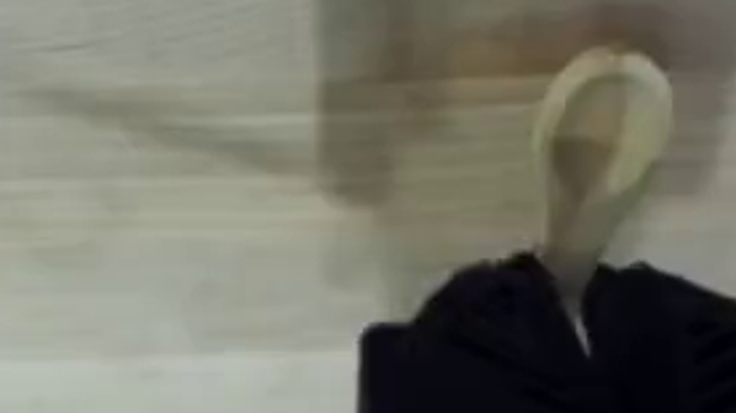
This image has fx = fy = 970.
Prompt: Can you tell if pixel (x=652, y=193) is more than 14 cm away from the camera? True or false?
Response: true

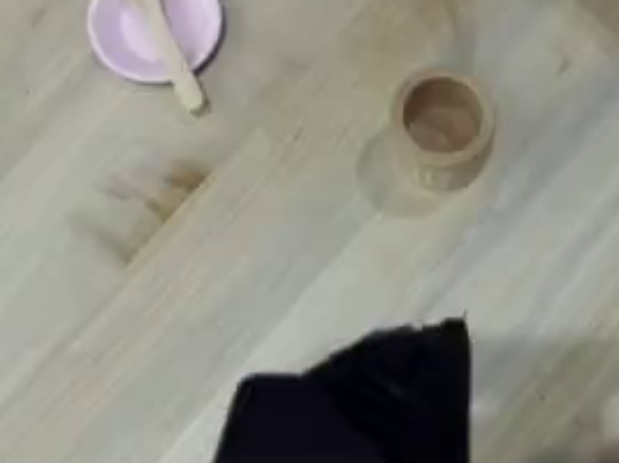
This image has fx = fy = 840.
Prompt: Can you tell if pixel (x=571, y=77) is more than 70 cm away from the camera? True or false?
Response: false

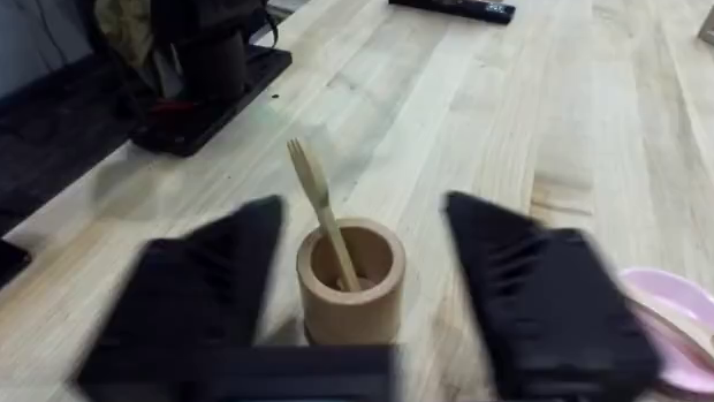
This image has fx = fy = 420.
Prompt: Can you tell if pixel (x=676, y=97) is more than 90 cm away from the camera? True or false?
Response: false

